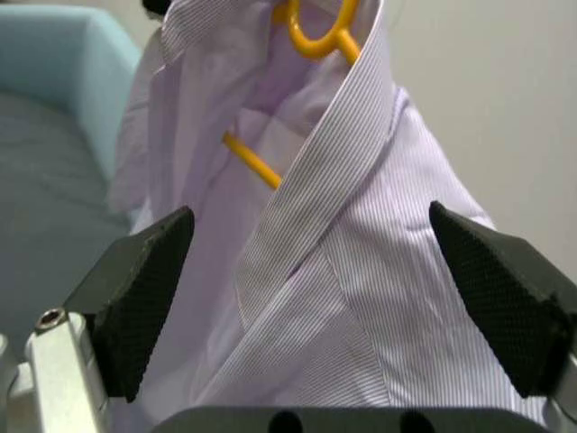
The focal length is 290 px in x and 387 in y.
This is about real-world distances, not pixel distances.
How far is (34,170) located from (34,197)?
0.109 metres

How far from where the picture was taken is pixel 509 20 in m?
0.597

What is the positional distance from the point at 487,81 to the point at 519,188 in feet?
0.606

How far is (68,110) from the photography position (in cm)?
128.6

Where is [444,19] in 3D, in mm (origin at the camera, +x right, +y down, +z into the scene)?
(362, -341, 664)

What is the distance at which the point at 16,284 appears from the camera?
0.704 m

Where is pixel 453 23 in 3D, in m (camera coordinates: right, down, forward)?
(0.379, -0.328, 0.654)

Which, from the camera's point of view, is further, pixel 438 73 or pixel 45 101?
pixel 45 101

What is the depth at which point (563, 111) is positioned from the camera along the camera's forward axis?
22.17 inches

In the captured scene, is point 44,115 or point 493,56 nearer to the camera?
point 493,56

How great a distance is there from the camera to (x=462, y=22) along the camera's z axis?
2.112 ft

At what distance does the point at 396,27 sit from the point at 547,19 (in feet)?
0.955

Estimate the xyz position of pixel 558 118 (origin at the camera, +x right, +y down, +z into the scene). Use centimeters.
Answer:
(53.3, -14.6, 56.7)

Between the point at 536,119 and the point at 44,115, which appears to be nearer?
the point at 536,119

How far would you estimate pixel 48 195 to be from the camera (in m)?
0.921

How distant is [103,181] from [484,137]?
123.3cm

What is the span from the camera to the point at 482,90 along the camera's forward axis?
63.3 centimetres

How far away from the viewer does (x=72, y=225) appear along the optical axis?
2.966ft

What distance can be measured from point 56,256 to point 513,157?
1.149 metres

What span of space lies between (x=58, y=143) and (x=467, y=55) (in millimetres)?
1343

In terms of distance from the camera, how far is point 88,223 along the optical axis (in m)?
0.951
